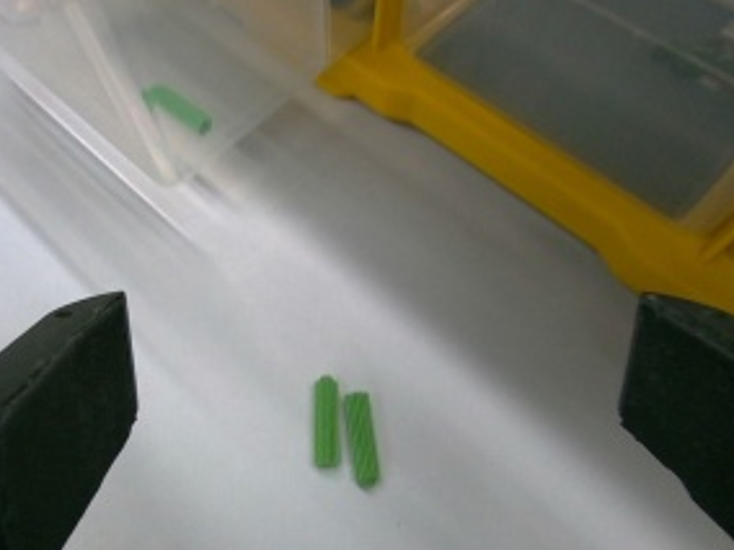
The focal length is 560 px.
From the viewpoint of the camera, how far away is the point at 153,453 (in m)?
0.152

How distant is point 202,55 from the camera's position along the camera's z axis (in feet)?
0.452

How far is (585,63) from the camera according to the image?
15.4 cm

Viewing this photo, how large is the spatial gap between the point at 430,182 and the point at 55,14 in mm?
129

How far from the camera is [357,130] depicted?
0.688 ft

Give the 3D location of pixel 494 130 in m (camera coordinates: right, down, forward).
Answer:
(0.040, -0.046, 0.182)

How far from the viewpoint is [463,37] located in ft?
0.574

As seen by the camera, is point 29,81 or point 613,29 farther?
point 29,81

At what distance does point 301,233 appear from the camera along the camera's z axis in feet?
0.615

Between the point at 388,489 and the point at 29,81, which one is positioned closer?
the point at 388,489

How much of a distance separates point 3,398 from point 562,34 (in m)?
0.153

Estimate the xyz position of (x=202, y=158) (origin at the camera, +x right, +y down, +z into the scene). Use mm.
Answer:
(-49, -35, 166)

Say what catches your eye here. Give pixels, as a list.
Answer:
- pulled-out clear drawer (156, 78)

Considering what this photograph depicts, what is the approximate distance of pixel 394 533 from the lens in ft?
0.481

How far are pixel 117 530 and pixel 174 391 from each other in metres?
0.039

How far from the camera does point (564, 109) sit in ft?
0.550

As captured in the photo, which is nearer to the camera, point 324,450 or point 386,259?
point 324,450

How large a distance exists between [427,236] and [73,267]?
4.61 inches
